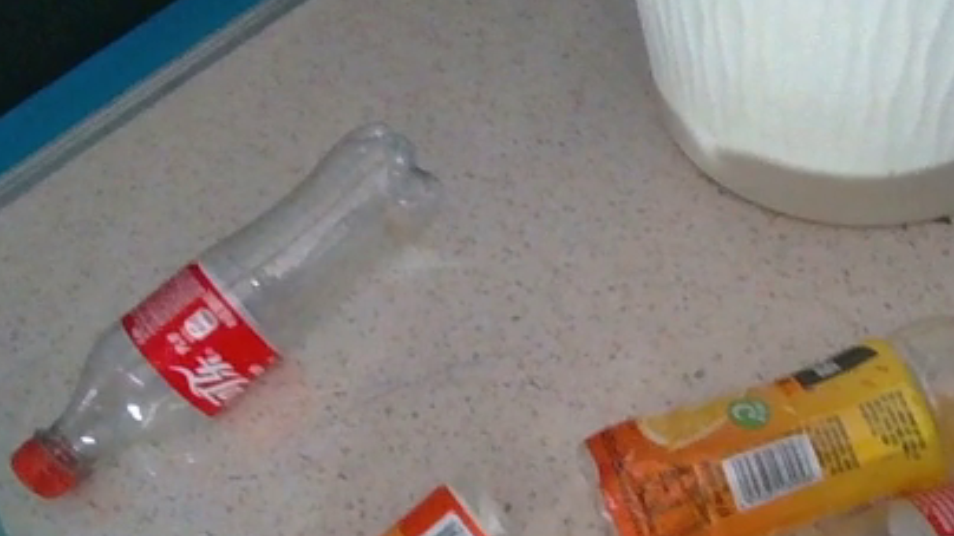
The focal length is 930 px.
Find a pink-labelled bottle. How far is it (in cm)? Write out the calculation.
Pixel: (180, 360)
Endpoints: (27, 485), (413, 163)
Size in the image = sqrt((413 - 27)^2 + (485 - 163)^2) = 503 px
Actual size ≈ 23.7 cm
Depth = focal length * actual size / size in the image = 930 * 23.7 / 503 = 43.8 cm
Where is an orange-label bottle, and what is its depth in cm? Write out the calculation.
Pixel: (830, 438)
Endpoints: (608, 508), (927, 402)
Size in the image = sqrt((927 - 608)^2 + (508 - 402)^2) = 336 px
Actual size ≈ 12.1 cm
Depth = focal length * actual size / size in the image = 930 * 12.1 / 336 = 33.5 cm
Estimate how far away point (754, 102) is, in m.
0.40
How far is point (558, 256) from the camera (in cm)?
47.4
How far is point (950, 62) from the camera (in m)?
0.35
